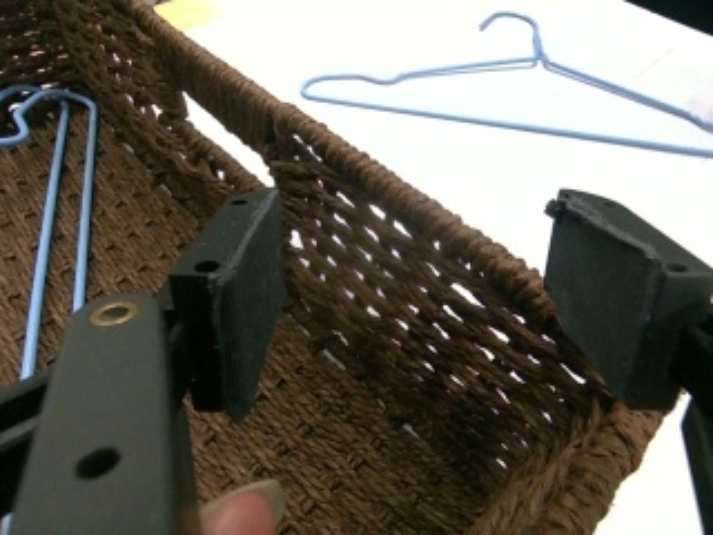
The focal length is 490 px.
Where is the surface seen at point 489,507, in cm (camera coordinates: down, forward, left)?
(9.6, 18.9, -5.3)

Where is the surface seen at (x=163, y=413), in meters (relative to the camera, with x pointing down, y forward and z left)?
(0.017, 0.059, 0.023)

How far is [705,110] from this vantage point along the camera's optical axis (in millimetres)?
395

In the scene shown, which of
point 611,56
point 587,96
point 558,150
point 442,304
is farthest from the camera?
point 611,56

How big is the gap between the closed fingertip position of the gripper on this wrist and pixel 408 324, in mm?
72

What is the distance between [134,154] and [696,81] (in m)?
0.48

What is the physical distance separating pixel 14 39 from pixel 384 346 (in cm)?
30.0

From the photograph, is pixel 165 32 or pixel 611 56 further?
pixel 611 56

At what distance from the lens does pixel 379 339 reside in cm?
19.4

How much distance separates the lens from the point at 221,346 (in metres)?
0.08

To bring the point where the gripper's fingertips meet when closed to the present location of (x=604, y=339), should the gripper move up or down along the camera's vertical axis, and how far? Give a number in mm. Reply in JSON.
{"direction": "down", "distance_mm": 18}

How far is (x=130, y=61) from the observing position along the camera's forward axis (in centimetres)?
25.3

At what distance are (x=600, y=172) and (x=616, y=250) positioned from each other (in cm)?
29.2

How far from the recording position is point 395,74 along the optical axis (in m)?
0.40

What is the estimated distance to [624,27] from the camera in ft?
1.58

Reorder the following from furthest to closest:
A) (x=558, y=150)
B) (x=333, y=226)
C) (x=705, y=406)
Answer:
(x=558, y=150) > (x=333, y=226) > (x=705, y=406)

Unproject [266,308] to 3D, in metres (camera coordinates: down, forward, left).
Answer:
(0.008, 0.098, 0.018)

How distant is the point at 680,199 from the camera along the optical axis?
325 mm

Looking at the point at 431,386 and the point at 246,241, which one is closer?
the point at 246,241

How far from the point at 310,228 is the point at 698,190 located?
29.9 centimetres

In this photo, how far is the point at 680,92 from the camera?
41.2cm

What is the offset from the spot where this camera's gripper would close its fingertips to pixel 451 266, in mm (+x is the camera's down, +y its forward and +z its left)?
(4, 37, -17)

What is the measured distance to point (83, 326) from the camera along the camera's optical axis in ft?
0.24

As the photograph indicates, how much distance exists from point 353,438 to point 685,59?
487 millimetres

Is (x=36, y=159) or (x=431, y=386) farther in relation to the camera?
(x=36, y=159)

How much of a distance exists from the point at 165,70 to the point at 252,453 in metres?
0.17

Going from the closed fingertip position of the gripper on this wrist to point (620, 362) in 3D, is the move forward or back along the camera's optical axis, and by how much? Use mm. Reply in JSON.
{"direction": "back", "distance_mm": 24}
